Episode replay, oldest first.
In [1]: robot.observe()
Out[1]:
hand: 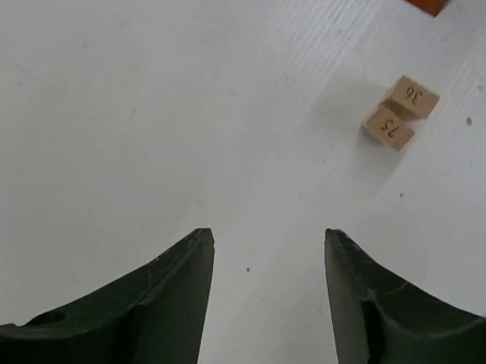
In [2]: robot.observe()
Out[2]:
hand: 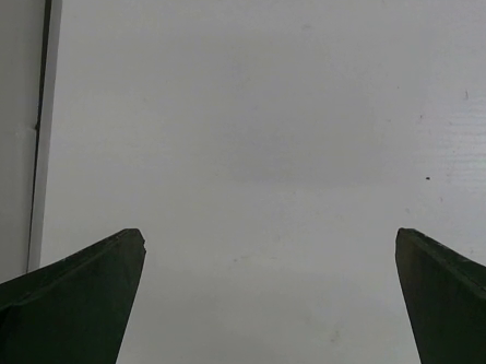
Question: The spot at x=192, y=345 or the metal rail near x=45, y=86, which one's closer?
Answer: the spot at x=192, y=345

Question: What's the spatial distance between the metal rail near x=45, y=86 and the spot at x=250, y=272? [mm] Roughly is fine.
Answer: 317 mm

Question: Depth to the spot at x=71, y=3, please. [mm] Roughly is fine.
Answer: 432 mm

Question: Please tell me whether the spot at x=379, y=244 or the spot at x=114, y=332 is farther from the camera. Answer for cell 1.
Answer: the spot at x=379, y=244

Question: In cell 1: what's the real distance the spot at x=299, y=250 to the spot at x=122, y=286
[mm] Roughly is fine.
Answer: 246 mm

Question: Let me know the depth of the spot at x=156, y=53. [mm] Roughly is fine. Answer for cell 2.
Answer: 391 mm

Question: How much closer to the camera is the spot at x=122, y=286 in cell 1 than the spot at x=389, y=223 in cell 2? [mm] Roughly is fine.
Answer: 207 mm

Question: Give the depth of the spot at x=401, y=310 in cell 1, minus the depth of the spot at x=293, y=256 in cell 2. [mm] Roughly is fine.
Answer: -253 mm

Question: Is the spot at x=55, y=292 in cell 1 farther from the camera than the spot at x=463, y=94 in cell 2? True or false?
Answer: true

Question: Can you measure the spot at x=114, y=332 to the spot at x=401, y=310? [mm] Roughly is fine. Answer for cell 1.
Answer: 49 mm

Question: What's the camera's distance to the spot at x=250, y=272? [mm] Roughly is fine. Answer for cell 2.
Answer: 339 mm

